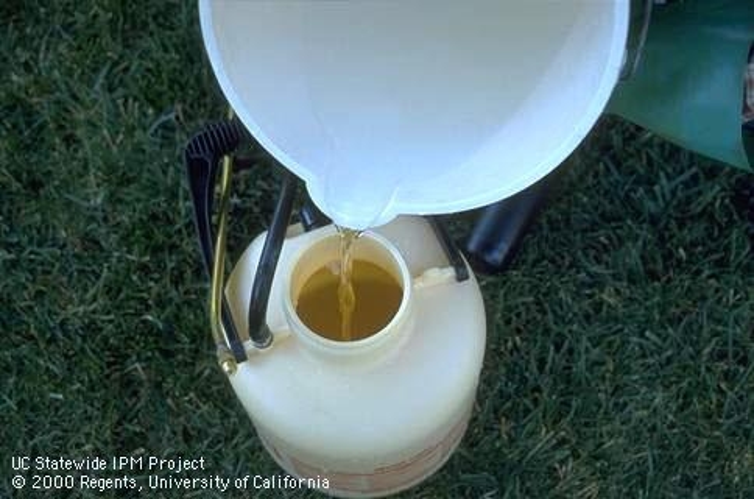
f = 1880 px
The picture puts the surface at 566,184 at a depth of 1.77 m.
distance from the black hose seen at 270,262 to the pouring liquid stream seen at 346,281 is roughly 0.08 m
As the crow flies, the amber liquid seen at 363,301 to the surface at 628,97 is 0.27 m.
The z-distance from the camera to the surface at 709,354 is 1.73 m.
